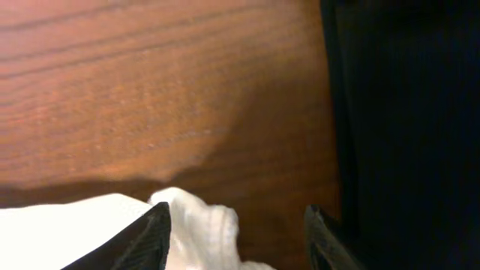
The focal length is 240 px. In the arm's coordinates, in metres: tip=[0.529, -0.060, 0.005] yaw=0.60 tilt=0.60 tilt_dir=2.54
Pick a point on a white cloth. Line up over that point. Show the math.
White cloth: at (199, 220)
Where the gripper would land: (245, 216)
Offset right in the picture ≈ -0.017 m
Offset up in the picture ≈ 0.000 m
Picture right, in the arm's axes = (cos(yaw), sin(yaw)) = (cos(0.60), sin(0.60)) = (0.825, 0.565)
Picture up, in the arm's axes = (-sin(yaw), cos(yaw)) = (-0.565, 0.825)
Move = offset right × picture right + offset up × picture up = -0.017 × (0.825, 0.565) + 0.000 × (-0.565, 0.825) = (-0.014, -0.010) m
Goal = tip + move = (0.529, -0.060) + (-0.014, -0.010) = (0.515, -0.070) m
Distance to move = √((-0.014)² + (-0.010)²) = 0.017 m
Already lined up (within 0.02 m)? 0.017 < 0.02, so yes
